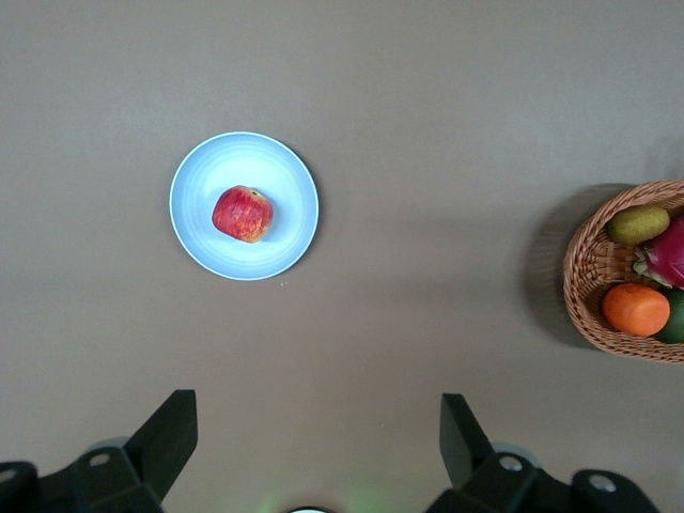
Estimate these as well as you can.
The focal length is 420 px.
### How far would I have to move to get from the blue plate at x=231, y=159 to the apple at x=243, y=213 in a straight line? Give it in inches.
~3.8 inches

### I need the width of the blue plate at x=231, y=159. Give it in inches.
~7.8 inches

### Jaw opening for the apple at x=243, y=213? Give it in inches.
~2.7 inches

